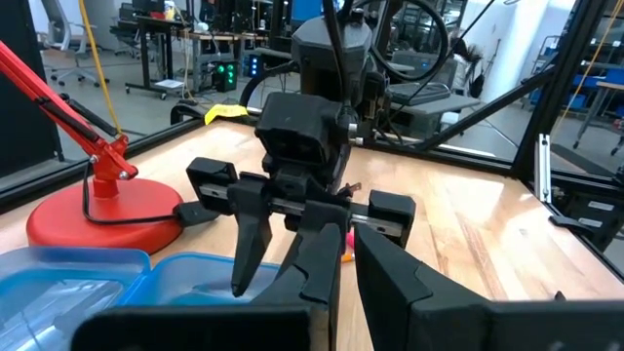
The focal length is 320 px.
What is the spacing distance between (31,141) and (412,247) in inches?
96.40

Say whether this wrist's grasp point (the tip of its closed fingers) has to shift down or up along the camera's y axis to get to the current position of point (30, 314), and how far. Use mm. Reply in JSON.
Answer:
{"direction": "down", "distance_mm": 90}

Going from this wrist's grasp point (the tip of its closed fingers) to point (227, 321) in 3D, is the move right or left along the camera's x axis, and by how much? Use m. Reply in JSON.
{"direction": "left", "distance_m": 0.020}

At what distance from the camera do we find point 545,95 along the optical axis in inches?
25.00

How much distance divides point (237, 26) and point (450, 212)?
488.3 centimetres

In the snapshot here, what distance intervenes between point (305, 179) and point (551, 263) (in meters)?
0.382

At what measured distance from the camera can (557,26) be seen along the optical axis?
12.799 ft

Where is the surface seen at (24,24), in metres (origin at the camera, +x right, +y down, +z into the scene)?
(-1.688, -0.896, 1.826)

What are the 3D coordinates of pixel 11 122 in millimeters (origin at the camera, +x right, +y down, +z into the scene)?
(-1760, -326, 1814)

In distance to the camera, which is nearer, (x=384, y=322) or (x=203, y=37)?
(x=384, y=322)

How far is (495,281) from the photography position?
36.7 cm

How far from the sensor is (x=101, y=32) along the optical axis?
4.473 m

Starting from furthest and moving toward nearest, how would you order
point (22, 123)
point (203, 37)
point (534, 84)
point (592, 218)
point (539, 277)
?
point (203, 37) > point (22, 123) > point (592, 218) > point (534, 84) > point (539, 277)

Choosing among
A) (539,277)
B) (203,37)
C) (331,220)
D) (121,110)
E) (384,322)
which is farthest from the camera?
(203,37)

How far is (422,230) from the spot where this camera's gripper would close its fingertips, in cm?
37.4

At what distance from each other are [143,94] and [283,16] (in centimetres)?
337.3

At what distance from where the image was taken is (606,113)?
4.260m

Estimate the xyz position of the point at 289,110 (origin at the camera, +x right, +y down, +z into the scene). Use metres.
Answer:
(-0.018, -0.047, 0.221)

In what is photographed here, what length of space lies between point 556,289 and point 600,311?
0.438 metres

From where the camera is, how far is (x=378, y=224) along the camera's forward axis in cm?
22.5

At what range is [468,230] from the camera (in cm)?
46.5

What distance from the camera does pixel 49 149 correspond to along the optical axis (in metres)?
2.048

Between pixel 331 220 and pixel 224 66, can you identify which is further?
pixel 224 66

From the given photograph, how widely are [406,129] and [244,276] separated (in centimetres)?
89.7

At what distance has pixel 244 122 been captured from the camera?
790 mm

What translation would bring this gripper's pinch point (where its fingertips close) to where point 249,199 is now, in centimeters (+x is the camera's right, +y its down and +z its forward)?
(-6.0, -0.3, 13.2)

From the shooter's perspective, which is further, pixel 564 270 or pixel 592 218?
pixel 592 218
